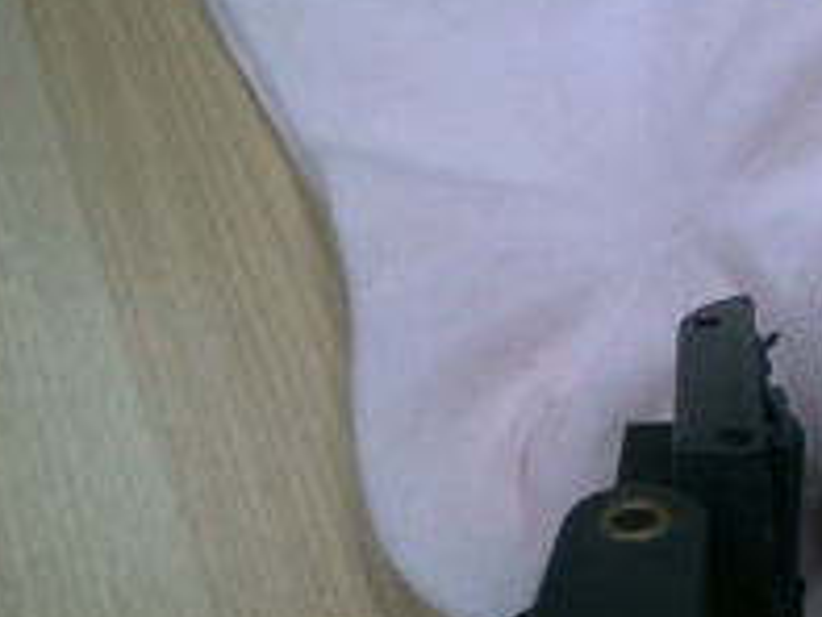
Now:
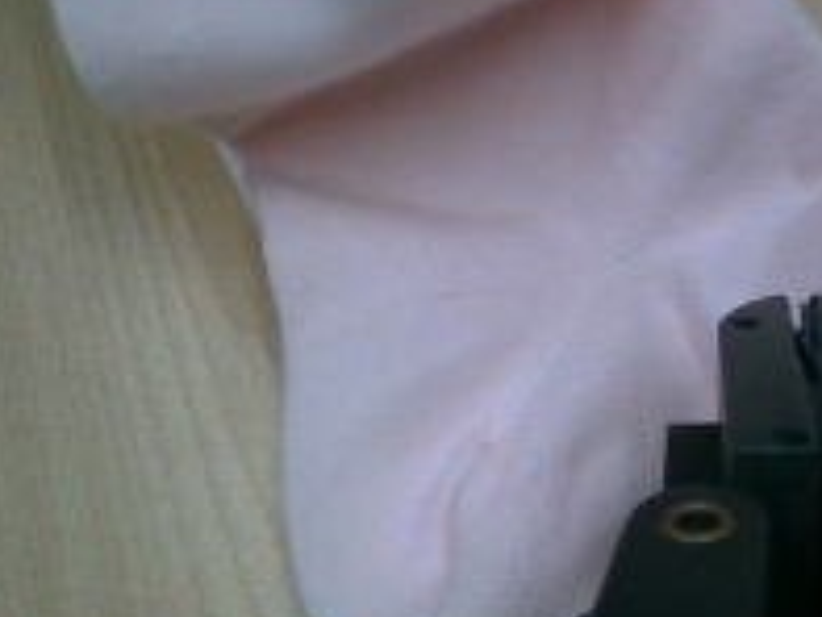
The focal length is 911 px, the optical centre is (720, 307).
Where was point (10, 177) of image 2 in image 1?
out of view
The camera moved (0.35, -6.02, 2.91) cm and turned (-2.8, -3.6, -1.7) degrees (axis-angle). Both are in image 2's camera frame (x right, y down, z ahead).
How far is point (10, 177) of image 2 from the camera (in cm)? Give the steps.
Match in image 1: out of view, so can't triangulate
Depth by eye ≈ 13.4 cm
